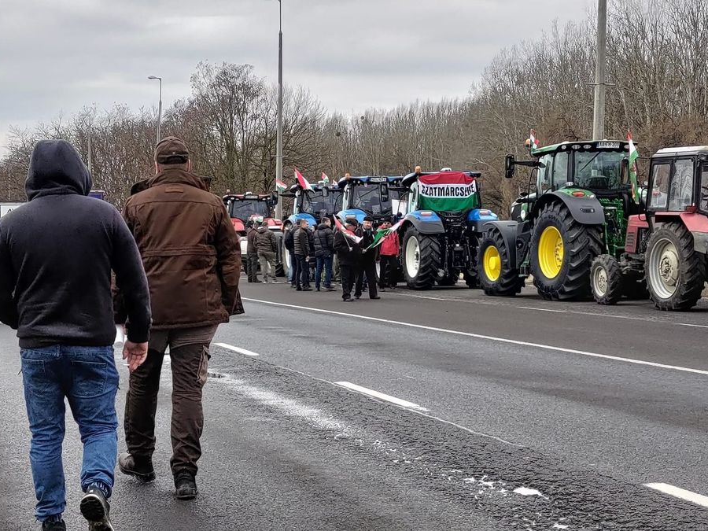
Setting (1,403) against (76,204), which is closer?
(76,204)

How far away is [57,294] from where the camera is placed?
16.7 feet

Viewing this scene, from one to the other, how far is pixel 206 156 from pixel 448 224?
34547 mm

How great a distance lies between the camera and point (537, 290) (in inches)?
906

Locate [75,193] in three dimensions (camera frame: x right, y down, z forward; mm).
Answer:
(-1294, -337, 5217)

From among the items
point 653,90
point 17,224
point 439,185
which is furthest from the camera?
point 653,90

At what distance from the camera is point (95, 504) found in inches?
191

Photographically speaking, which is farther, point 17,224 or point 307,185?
point 307,185

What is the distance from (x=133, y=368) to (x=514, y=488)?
211cm

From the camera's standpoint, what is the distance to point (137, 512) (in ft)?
18.7

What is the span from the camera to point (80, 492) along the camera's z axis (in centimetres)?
617

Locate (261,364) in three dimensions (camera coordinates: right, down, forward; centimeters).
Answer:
(-97, 104, 1183)

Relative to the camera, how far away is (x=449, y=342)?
45.1 ft

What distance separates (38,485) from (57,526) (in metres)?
0.21

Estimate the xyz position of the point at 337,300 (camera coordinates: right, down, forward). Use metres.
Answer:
(-0.33, 0.72, 22.88)

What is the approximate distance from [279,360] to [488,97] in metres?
58.5

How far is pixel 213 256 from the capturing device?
6204 millimetres

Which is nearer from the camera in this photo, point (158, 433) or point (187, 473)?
point (187, 473)

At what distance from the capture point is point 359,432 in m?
7.80

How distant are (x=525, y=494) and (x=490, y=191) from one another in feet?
177

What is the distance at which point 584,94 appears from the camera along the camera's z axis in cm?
5856

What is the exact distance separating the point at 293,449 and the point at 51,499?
7.67ft

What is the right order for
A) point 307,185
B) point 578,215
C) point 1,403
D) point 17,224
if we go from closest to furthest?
point 17,224
point 1,403
point 578,215
point 307,185
